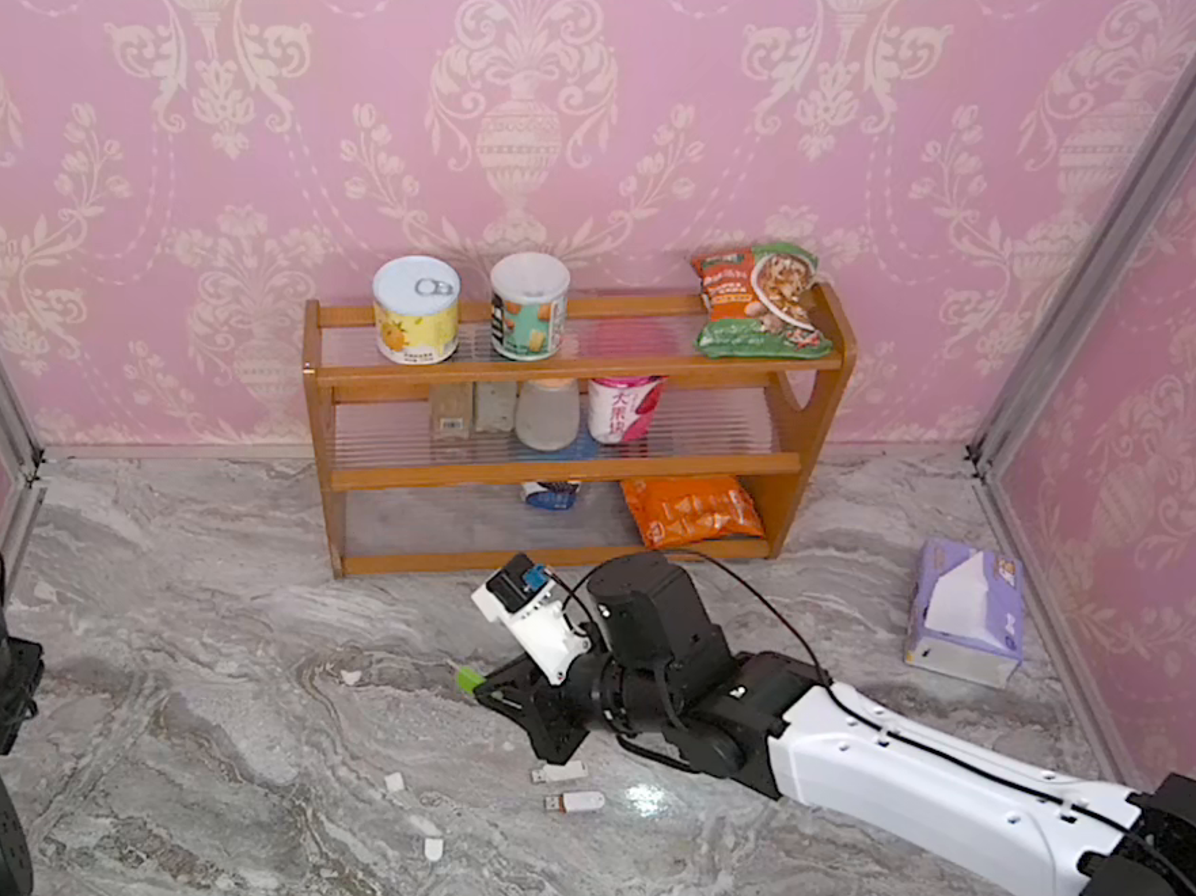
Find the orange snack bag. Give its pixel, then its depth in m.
(697, 507), 1.114 m
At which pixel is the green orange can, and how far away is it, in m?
(528, 288), 0.862 m
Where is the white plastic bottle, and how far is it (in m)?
(547, 409), 1.007 m
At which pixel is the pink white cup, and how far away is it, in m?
(623, 410), 0.984 m
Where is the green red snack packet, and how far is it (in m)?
(760, 302), 0.888 m
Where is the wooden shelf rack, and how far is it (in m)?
(637, 440), 0.995 m
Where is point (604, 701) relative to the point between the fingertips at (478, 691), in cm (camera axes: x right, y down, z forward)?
8.6, -1.0, -11.7
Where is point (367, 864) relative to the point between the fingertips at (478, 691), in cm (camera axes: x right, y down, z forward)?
-9.8, 16.7, 8.2
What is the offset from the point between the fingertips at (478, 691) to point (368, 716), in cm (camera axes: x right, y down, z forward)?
-10.5, 5.0, 17.6
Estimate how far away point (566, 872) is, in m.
0.901
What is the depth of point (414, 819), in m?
0.934
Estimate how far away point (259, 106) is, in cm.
92.5
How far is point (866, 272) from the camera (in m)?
1.061
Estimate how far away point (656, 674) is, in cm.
64.8
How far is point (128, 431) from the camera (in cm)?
124.9
